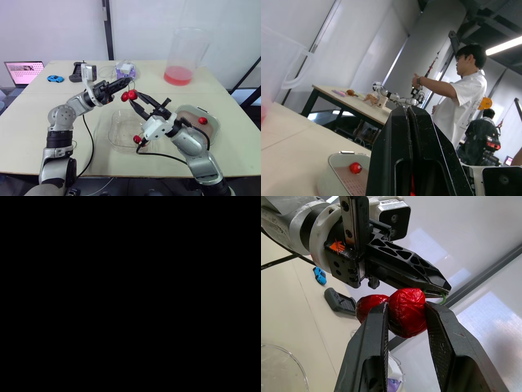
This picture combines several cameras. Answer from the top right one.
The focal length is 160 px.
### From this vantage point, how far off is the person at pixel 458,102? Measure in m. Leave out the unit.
1.057

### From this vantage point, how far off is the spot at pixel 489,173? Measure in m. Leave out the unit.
0.163

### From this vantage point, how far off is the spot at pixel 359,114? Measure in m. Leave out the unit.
1.293

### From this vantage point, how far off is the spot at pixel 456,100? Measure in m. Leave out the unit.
1.066

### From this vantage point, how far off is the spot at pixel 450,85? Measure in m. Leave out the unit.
1.070

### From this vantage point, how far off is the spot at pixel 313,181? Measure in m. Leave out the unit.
0.348

